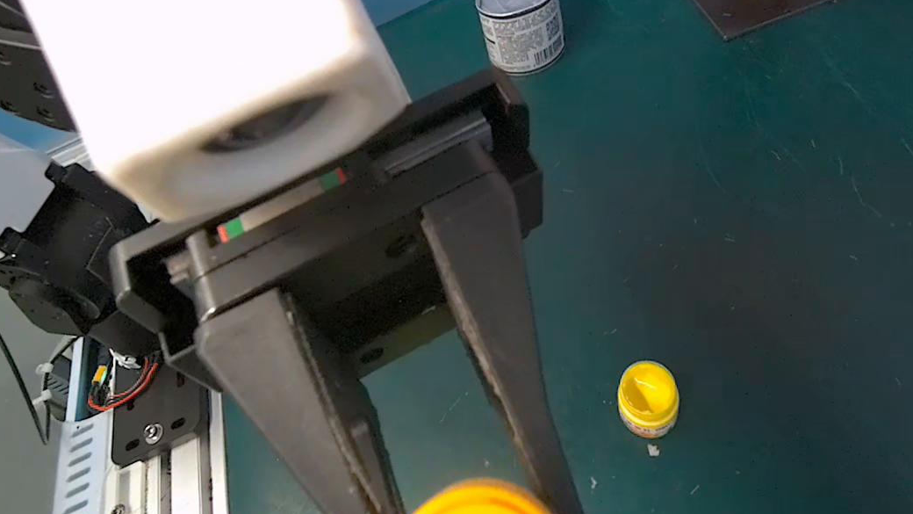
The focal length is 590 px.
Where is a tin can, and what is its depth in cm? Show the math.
Pixel: (518, 5)
Edges: (481, 19), (559, 11)
Apparent span = √((559 - 481)² + (19 - 11)²) = 78 px
Actual span ≈ 6.8 cm
Depth = focal length × actual span / apparent span = 590 × 6.8 / 78 = 51.4 cm
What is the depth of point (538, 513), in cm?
9.6
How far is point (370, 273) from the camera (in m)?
0.15
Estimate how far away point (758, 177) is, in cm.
42.8
